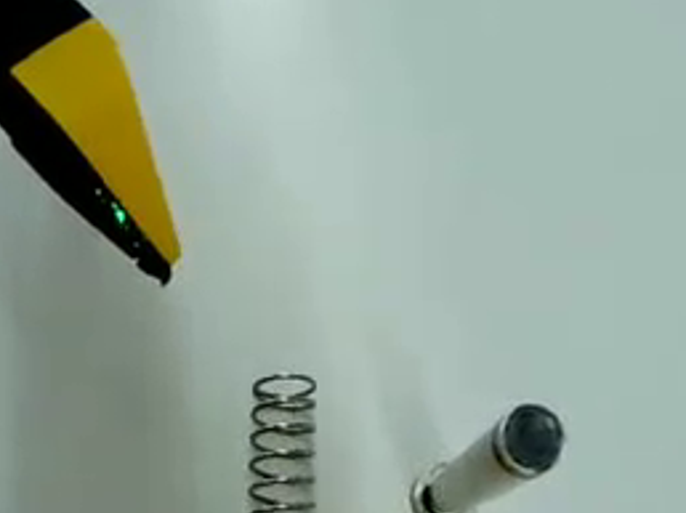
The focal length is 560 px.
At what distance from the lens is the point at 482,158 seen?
0.617 feet

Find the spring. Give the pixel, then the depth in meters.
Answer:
(280, 477), 0.125 meters

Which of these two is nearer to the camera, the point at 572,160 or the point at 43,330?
the point at 43,330

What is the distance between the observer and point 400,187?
0.583 feet

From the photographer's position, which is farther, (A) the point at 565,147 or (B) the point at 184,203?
(A) the point at 565,147

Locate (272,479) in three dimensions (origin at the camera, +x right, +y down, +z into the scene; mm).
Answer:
(-16, 52, 124)

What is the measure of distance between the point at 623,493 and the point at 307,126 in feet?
0.498

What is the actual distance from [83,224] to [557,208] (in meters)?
0.153

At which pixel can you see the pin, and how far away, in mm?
(487, 469), 81 mm

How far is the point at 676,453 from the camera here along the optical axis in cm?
13.4

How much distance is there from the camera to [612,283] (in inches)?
6.45

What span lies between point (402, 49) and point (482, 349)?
0.432ft

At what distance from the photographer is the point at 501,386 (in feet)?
0.468

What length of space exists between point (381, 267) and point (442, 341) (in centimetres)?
2.8

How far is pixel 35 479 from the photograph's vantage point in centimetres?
11.8

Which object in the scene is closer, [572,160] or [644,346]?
[644,346]

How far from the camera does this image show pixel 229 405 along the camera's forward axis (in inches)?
5.31

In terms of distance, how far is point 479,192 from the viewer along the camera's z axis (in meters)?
0.179

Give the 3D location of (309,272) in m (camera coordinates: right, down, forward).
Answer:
(-0.009, 0.004, 0.158)
